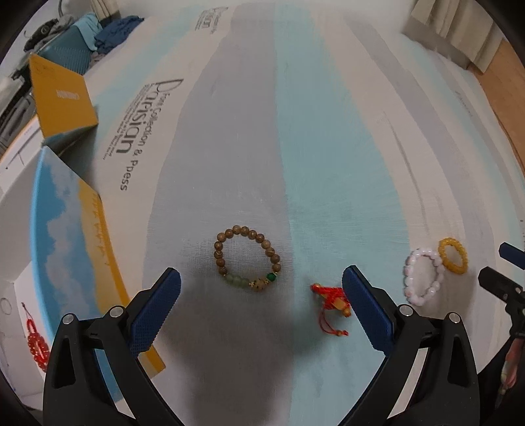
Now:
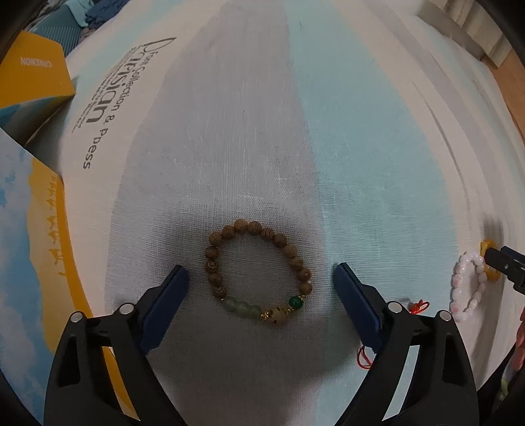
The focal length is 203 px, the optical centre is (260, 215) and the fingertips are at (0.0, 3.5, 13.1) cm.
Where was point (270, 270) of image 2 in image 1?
[255, 256]
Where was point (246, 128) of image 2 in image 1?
[240, 165]
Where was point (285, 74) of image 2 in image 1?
[270, 117]
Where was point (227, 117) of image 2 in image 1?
[227, 156]
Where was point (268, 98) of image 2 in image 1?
[256, 140]
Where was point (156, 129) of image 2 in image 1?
[177, 164]
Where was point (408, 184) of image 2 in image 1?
[358, 198]
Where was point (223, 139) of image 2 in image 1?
[225, 173]
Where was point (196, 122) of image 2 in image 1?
[206, 160]
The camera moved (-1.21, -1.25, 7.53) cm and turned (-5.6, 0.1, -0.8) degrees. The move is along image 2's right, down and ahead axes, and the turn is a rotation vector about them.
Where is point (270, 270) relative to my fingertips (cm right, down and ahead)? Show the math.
Same point in image 1: (255, 256)
Lens distortion: small
With the camera's turn undone = (255, 256) rotated by (5.6, -0.1, 0.8) degrees = (254, 236)
Disparity in y = 236 - 270 = -34 px
Pixels from centre = 236 - 215 = 21 px
Depth = (focal length * move down - pixels from centre * move ahead) / disparity = (203 * (-1.25) - 21 * 7.53) / (-34) = (-253.75 - 158.13) / (-34) = -411.88 / (-34) = 12.1 cm
Right of the camera = (x - centre x) * depth / focal length = (270 - 260) * 12.1 / 203 = 0.6 cm
Down from the camera = (y - centre y) * depth / focal length = (270 - 215) * 12.1 / 203 = 3.3 cm
Offset = (right, down, depth) - fingertips = (0.6, 3.3, 12.1) - (0.0, 3.5, 13.1) = (0.6, -0.2, -1.0) cm
Is that point where the fingertips would close? yes
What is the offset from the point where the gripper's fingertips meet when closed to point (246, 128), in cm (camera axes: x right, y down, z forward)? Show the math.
Same point in image 1: (240, 165)
Lens distortion: too large to triangulate
Depth by eye ~ 14.5 cm
Right of the camera ~ -1.1 cm
Down from the camera ~ -6.7 cm
Offset = (right, down, depth) - fingertips = (-1.1, -6.7, 14.5) - (0.0, 3.5, 13.1) = (-1.1, -10.2, 1.4) cm
Is that point where the fingertips would close? no
